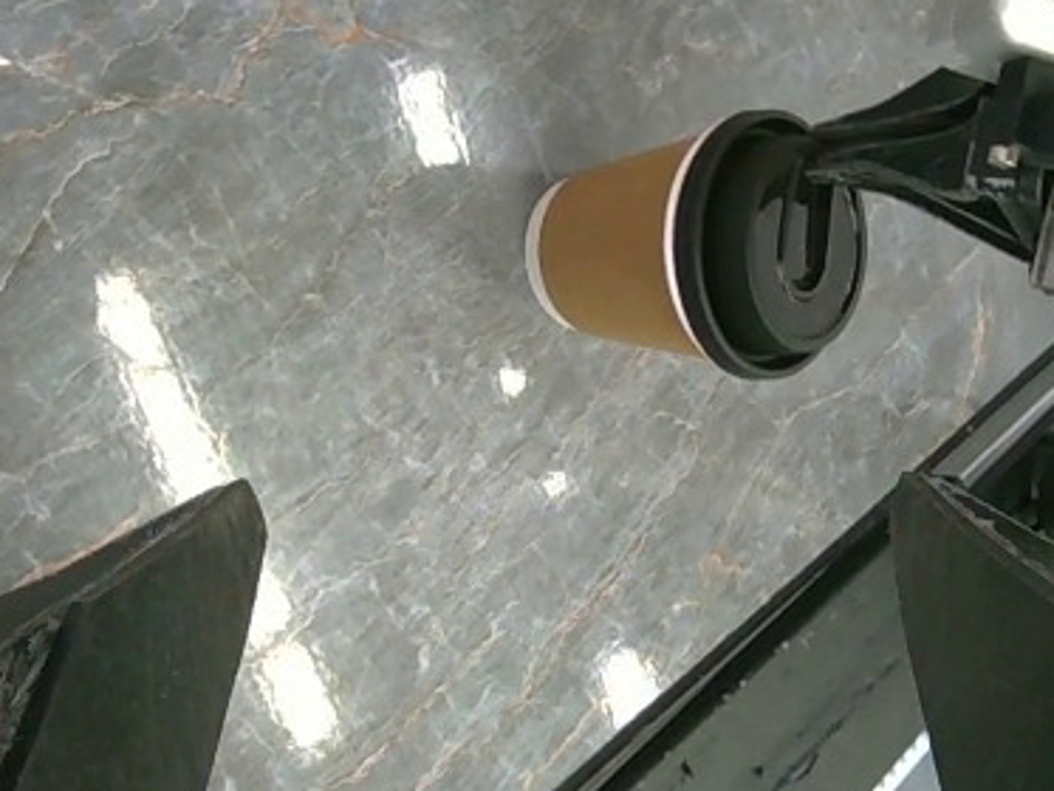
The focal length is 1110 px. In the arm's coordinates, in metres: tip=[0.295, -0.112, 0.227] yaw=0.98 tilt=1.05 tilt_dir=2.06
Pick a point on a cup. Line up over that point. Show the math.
Cup: pixel (696, 247)
Going straight down, the gripper lands at: (95, 422)
Error right in the picture ≈ 0.147 m
Error up in the picture ≈ 0.052 m
Picture right, in the arm's axes = (cos(yaw), sin(yaw)) = (cos(0.98), sin(0.98)) = (0.557, 0.830)
Picture up, in the arm's axes = (-sin(yaw), cos(yaw)) = (-0.830, 0.557)
Move = error right * picture right + error up * picture up = 0.147 * (0.557, 0.830) + 0.052 * (-0.830, 0.557) = (0.039, 0.151) m
Target = tip + move = (0.295, -0.112) + (0.039, 0.151) = (0.334, 0.039) m
Length of the move = sqrt(0.039^2 + 0.151^2) = 0.156 m
Lined up already (within 0.02 m)? 0.156 >= 0.02, so no
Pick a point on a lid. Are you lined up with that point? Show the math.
Lid: pixel (767, 238)
Going straight down, the gripper lands at: (95, 422)
Error right in the picture ≈ 0.168 m
Error up in the picture ≈ 0.055 m
Picture right, in the arm's axes = (cos(yaw), sin(yaw)) = (cos(0.98), sin(0.98)) = (0.557, 0.830)
Picture up, in the arm's axes = (-sin(yaw), cos(yaw)) = (-0.830, 0.557)
Move = error right * picture right + error up * picture up = 0.168 * (0.557, 0.830) + 0.055 * (-0.830, 0.557) = (0.048, 0.170) m
Target = tip + move = (0.295, -0.112) + (0.048, 0.170) = (0.343, 0.058) m
Length of the move = sqrt(0.048^2 + 0.170^2) = 0.177 m
Lined up (within 0.02 m)? 0.177 >= 0.02, so no
